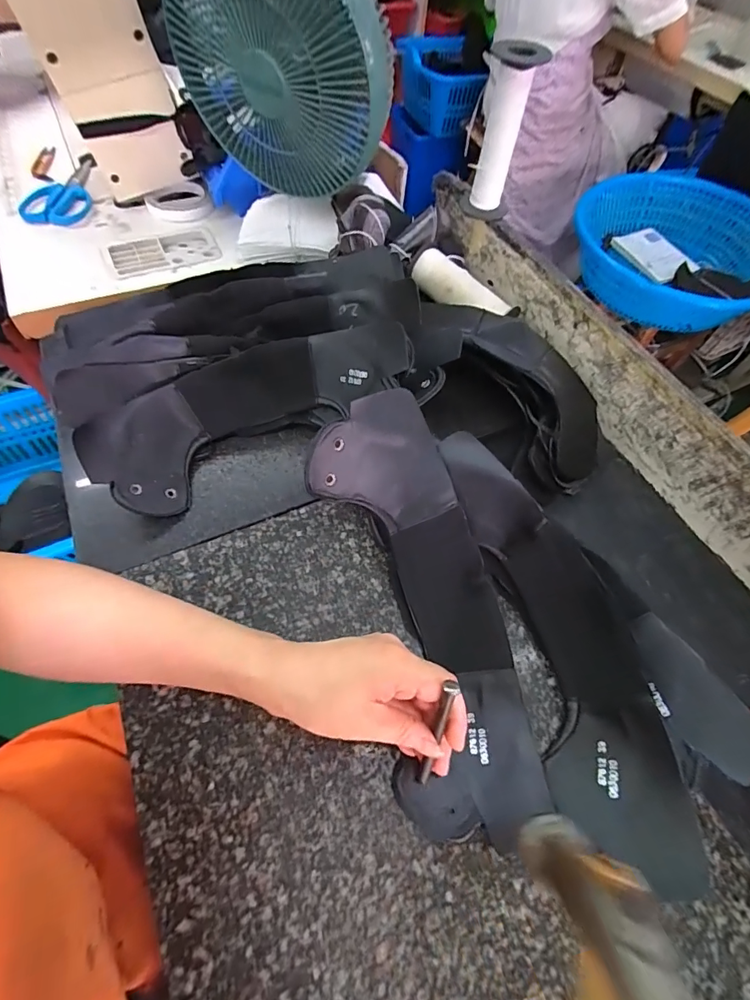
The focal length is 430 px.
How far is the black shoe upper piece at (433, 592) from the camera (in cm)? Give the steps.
Edges: (371, 395), (507, 854)
Actual size ≈ 35.7 cm
Size in pixels = √((507 − 371)² + (854 − 395)²) = 479 px
Distance = focal length × actual size ÷ size in pixels = 430 × 35.7 ÷ 479 = 32.0 cm
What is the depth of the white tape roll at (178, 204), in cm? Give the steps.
Edges: (150, 213), (207, 193)
Actual size ≈ 9.3 cm
Size in pixels = √((207 − 150)² + (213 − 193)²) = 60 px
Distance = focal length × actual size ÷ size in pixels = 430 × 9.3 ÷ 60 = 66.7 cm
